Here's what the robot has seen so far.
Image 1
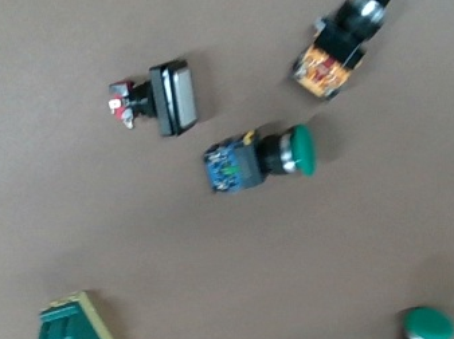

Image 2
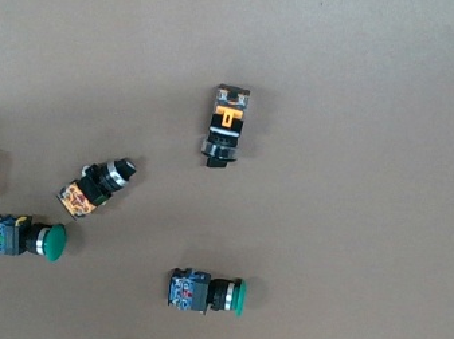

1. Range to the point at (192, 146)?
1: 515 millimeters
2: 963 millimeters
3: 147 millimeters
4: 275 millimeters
1
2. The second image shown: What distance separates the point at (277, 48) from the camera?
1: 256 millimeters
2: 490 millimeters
2
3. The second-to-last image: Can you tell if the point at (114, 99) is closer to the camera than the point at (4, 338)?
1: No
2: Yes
2
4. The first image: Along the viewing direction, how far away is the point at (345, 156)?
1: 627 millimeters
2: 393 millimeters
2
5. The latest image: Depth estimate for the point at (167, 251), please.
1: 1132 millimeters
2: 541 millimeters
2
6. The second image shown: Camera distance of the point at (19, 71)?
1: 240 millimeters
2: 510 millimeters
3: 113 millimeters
2
